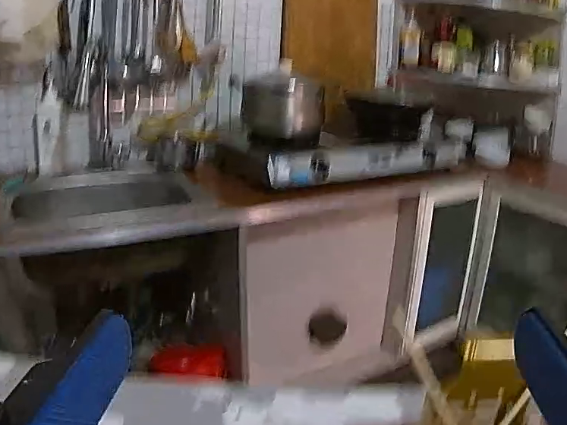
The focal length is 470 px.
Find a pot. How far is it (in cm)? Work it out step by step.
Pixel: (283, 105)
Endpoints: (242, 99), (324, 99)
Span in the image = 324 − 242 = 82 px
Actual span ≈ 23.3 cm
Depth = focal length × actual span ÷ span in the image = 470 × 23.3 ÷ 82 = 133.5 cm
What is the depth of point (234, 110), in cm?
159.3
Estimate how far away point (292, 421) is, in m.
0.42
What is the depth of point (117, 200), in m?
1.07
